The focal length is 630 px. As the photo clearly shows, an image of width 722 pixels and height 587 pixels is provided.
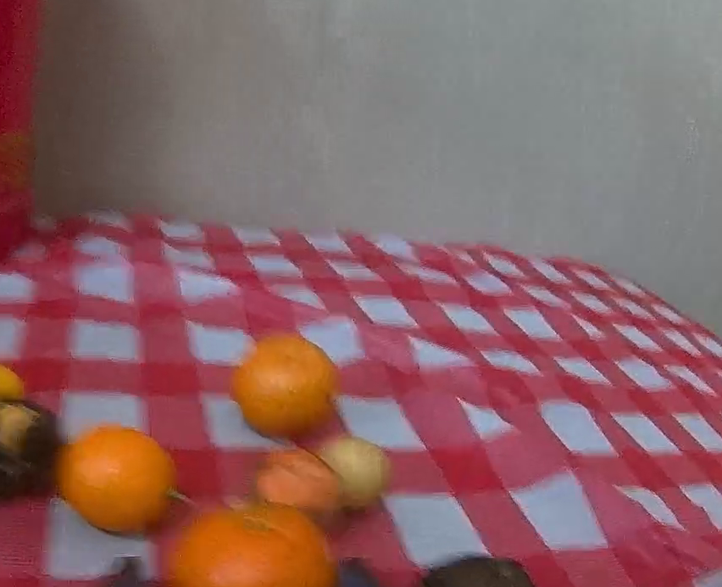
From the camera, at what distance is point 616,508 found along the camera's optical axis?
23.2 centimetres

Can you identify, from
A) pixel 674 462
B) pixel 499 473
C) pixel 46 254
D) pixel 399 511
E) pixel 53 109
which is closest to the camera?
pixel 399 511

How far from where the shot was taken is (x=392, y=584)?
0.578ft

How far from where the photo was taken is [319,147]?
0.508 m

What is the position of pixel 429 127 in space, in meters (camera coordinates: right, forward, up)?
(0.062, 0.535, 0.144)

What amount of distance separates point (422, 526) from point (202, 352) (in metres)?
0.133

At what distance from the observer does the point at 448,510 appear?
0.716ft

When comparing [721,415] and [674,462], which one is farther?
[721,415]

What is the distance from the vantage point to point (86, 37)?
0.414m

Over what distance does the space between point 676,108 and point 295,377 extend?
1.945 feet

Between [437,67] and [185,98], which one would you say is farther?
[437,67]

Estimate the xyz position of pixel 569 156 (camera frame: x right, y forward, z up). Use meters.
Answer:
(0.207, 0.593, 0.139)

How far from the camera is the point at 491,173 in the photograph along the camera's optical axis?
1.871 ft

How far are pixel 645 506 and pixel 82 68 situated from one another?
1.478 ft

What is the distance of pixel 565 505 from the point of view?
0.233 m

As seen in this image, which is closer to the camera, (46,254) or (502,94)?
(46,254)

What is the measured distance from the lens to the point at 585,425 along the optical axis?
304 mm

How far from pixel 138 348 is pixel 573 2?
504mm

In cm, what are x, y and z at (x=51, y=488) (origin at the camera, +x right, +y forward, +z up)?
(-9.7, 17.6, -6.0)

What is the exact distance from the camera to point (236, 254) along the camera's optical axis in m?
0.416

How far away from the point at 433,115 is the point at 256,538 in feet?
1.499

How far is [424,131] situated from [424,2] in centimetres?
11.3

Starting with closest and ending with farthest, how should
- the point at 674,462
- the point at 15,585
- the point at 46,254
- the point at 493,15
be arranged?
the point at 15,585 < the point at 674,462 < the point at 46,254 < the point at 493,15
